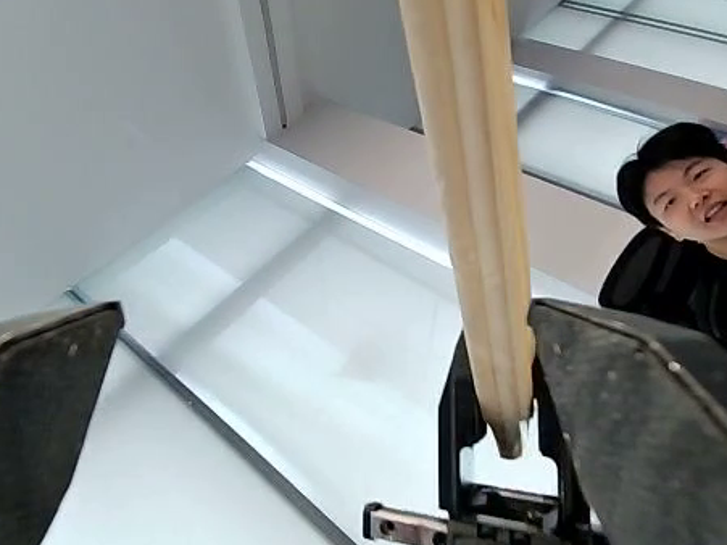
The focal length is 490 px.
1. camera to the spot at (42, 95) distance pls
1461 mm
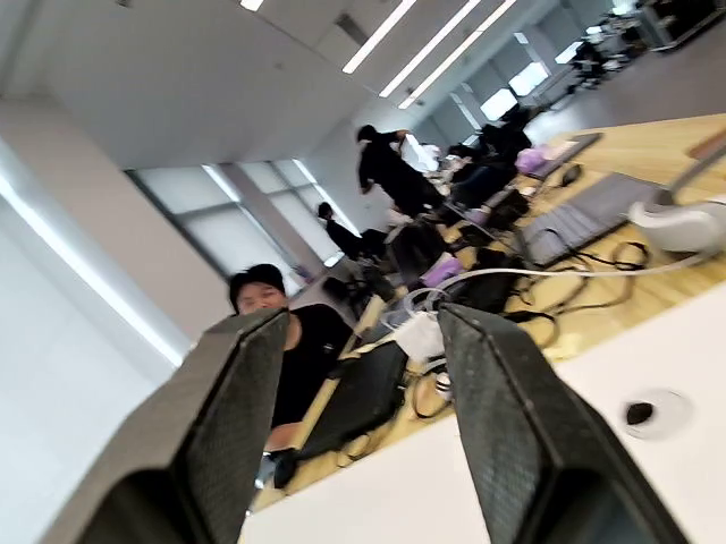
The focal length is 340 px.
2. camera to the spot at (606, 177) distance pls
857 mm
